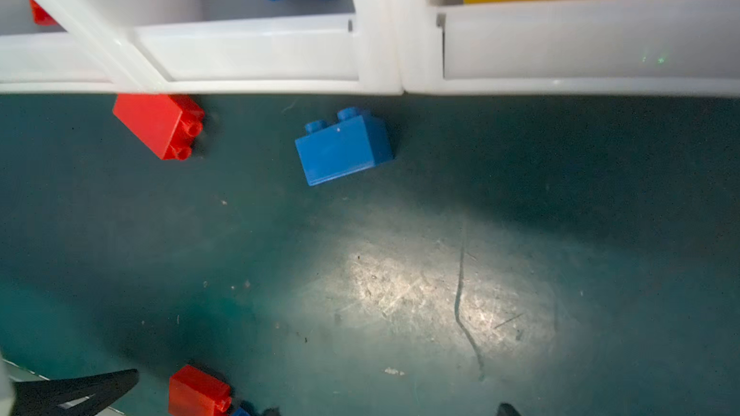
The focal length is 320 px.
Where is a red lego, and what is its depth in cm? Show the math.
Pixel: (163, 118)
Edges: (127, 126), (202, 127)
Size in pixels = sqrt((202 - 127)^2 + (127 - 126)^2) = 75 px
Real size: about 4.1 cm
Distance = focal length * real size / size in pixels = 320 * 4.1 / 75 = 17.5 cm
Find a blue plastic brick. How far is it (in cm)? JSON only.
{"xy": [348, 147], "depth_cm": 13.2}
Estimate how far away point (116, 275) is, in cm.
23.6
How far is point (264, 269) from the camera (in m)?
0.198
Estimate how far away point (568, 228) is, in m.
0.146
